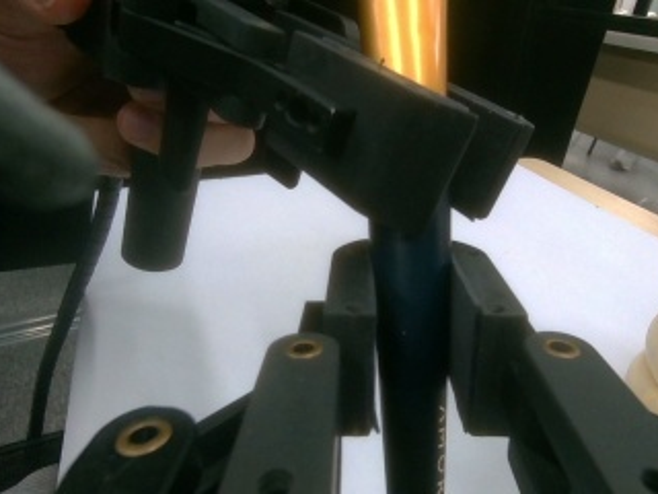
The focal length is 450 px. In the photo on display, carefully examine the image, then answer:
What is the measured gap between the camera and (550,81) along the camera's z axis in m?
1.018

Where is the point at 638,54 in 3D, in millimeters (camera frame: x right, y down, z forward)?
(950, -591, 1292)

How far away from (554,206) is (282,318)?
32.5cm

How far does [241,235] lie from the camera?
40.3 centimetres

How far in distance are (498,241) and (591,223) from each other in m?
0.116

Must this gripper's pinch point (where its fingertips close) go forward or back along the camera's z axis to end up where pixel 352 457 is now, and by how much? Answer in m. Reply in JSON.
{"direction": "forward", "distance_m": 0.110}

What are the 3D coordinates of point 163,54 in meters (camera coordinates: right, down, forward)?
(-0.036, -0.042, 0.101)

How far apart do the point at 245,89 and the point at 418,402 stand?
7.2 cm

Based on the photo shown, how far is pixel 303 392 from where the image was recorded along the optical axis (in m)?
0.057

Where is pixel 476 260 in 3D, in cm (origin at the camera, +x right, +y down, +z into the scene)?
(2.9, 0.3, 8.6)

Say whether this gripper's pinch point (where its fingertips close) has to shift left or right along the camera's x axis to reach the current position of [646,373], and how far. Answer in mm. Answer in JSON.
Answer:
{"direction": "right", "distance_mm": 147}

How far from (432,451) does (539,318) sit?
0.255m

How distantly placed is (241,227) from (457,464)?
27.4 centimetres

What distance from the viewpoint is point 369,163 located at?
0.074 metres

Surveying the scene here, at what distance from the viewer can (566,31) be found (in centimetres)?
97.6

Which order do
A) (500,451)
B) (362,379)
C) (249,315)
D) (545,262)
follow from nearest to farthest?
1. (362,379)
2. (500,451)
3. (249,315)
4. (545,262)

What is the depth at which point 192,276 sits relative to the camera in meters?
0.349

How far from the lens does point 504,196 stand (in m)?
0.482

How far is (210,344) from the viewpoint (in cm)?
28.9

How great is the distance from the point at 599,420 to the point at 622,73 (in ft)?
5.536

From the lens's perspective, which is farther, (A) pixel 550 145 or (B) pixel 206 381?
(A) pixel 550 145

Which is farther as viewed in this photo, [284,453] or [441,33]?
[441,33]

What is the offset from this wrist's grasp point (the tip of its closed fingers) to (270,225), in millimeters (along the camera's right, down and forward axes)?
(-70, -26, 306)

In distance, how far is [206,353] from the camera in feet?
0.929

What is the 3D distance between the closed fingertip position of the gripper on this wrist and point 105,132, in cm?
13.2

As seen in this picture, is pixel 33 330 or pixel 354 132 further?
pixel 33 330

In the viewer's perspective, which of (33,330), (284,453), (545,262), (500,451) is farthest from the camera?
(33,330)
